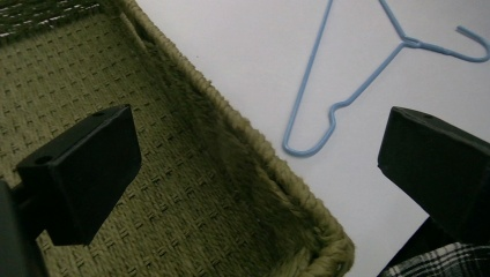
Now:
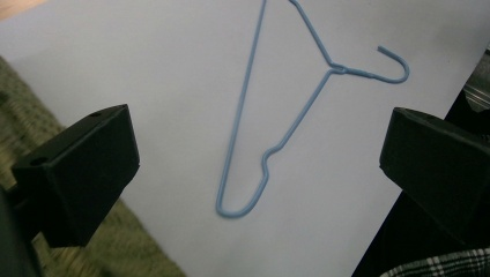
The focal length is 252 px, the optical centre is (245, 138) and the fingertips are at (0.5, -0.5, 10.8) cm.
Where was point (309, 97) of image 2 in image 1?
[380, 64]
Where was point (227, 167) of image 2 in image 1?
[294, 113]
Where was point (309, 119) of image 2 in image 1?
[378, 83]
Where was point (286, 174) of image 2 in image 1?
[352, 127]
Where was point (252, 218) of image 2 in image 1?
[317, 160]
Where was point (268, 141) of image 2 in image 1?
[336, 96]
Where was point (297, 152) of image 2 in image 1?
[365, 110]
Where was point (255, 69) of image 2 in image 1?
[326, 35]
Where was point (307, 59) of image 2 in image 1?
[380, 31]
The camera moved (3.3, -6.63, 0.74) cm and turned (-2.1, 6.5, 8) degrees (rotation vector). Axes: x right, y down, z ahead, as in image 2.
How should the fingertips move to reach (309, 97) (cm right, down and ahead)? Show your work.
Same point in image 1: (380, 64)
Lens distortion: small
Corrected for the turn = (380, 64) rotated by (2.1, -6.5, -8) degrees = (335, 42)
Parallax in y = 42 - 97 = -55 px
Pixels from centre = 42 - 138 = -96 px
Depth = (focal length · move down - pixels from centre · move ahead) / parallax = (252 · (-6.63) - (-96) · 0.74) / (-55) = (-1670.76 - (-71.04)) / (-55) = -1599.72 / (-55) = 29.1 cm
Right of the camera = (x - centre x) · depth / focal length = (309 - 245) · 29.1 / 252 = 7.4 cm
Down from the camera = (y - centre y) · depth / focal length = (97 - 138) · 29.1 / 252 = -4.7 cm
Offset = (right, down, depth) - fingertips = (7.4, -4.7, 29.1) - (0.5, -0.5, 10.8) = (6.9, -4.2, 18.3) cm
Between the fingers? no
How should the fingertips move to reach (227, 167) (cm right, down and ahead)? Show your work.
Same point in image 1: (294, 113)
Lens distortion: small
Corrected for the turn = (294, 113) rotated by (2.1, -6.5, -8) degrees = (261, 100)
Parallax in y = 100 - 167 = -67 px
Pixels from centre = 100 - 138 = -38 px
Depth = (focal length · move down - pixels from centre · move ahead) / parallax = (252 · (-6.63) - (-38) · 0.74) / (-67) = (-1670.76 - (-28.12)) / (-67) = -1642.64 / (-67) = 24.5 cm
Right of the camera = (x - centre x) · depth / focal length = (227 - 245) · 24.5 / 252 = -1.8 cm
Down from the camera = (y - centre y) · depth / focal length = (167 - 138) · 24.5 / 252 = 2.8 cm
Offset = (right, down, depth) - fingertips = (-1.8, 2.8, 24.5) - (0.5, -0.5, 10.8) = (-2.3, 3.3, 13.7) cm
Between the fingers? no
